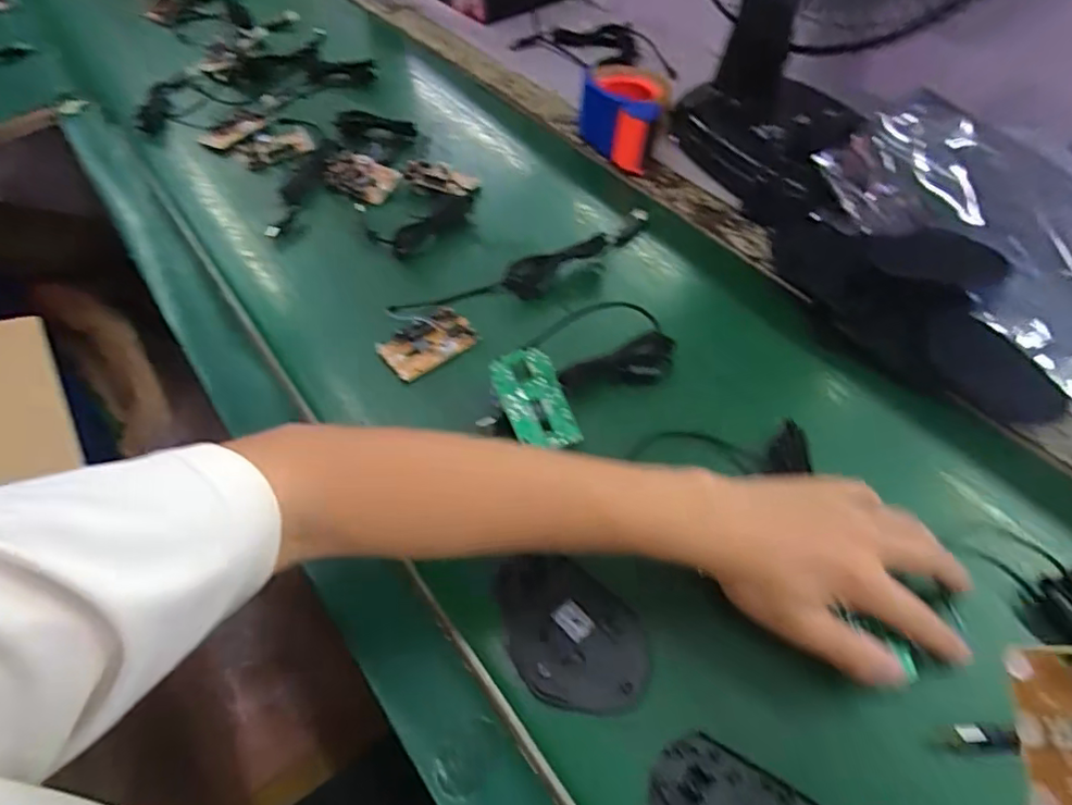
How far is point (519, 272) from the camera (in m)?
0.574
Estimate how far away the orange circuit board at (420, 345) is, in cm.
54.1
